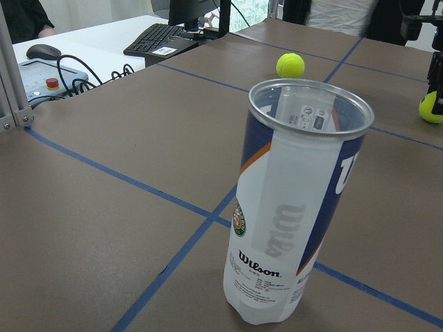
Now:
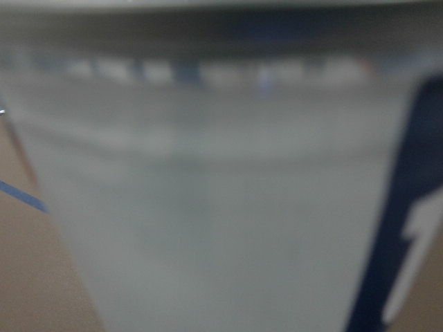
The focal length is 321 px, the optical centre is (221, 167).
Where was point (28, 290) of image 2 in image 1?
[120, 223]
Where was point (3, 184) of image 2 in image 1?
[77, 155]
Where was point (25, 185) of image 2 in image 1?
[94, 157]
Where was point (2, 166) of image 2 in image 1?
[71, 141]
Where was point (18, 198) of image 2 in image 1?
[92, 166]
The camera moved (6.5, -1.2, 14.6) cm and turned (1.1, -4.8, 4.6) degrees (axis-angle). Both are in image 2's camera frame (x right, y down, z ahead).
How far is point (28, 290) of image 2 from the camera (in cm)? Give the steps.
In image 1: (120, 223)
Lens distortion: small
Without the rotation = (120, 223) rotated by (-1.1, 4.8, -4.6) degrees = (153, 235)
Parallax in x = 153 − 28 = 125 px
Pixels from centre = 153 − 221 = -68 px
Depth = (focal length × move right − pixels from centre × move ahead) / parallax = (321 × 6.5 − (-68) × 14.6) / 125 = (2086.5 − (-992.8)) / 125 = 3079.3 / 125 = 24.6 cm
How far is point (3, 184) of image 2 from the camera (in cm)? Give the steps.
In image 1: (77, 155)
Lens distortion: small
Without the rotation = (77, 155) rotated by (-1.1, 4.8, -4.6) degrees = (108, 172)
Parallax in x = 108 − 3 = 105 px
Pixels from centre = 108 − 221 = -113 px
Depth = (focal length × move right − pixels from centre × move ahead) / parallax = (321 × 6.5 − (-113) × 14.6) / 105 = (2086.5 − (-1649.8)) / 105 = 3736.3 / 105 = 35.6 cm
